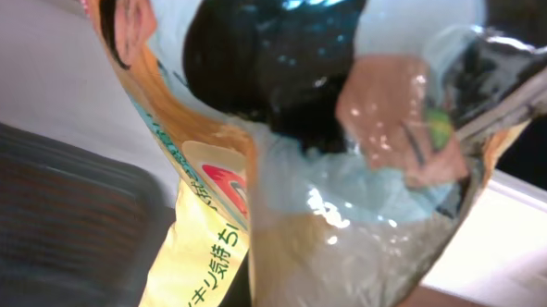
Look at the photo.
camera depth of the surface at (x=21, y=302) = 44.9 centimeters
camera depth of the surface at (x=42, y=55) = 52.8 centimeters
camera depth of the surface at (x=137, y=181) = 38.8 centimeters
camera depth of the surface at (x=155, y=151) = 63.4 centimeters
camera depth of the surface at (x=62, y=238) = 44.8 centimeters
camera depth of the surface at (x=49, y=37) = 51.0 centimeters
